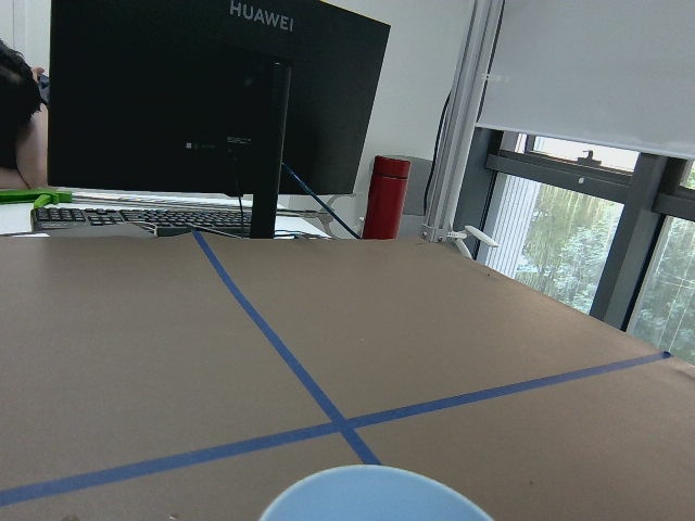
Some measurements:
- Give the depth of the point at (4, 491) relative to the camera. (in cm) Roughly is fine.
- About 23 cm.
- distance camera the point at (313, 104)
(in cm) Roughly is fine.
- About 83 cm.
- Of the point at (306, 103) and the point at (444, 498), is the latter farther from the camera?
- No.
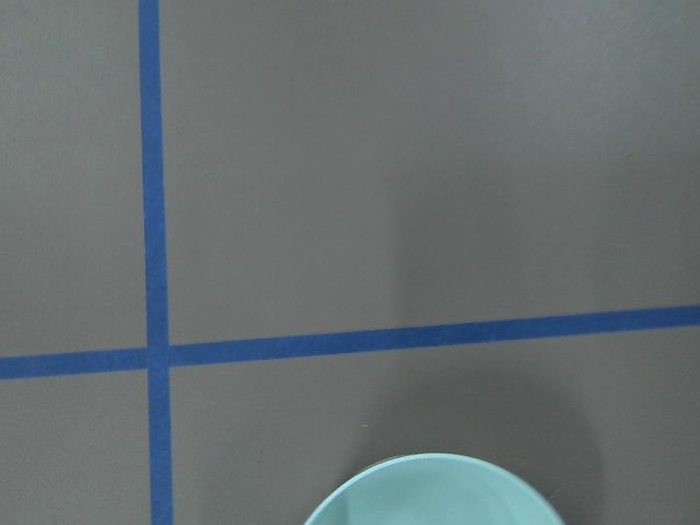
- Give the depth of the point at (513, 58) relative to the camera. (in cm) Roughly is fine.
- About 29 cm.
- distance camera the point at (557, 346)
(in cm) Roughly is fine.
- About 27 cm.
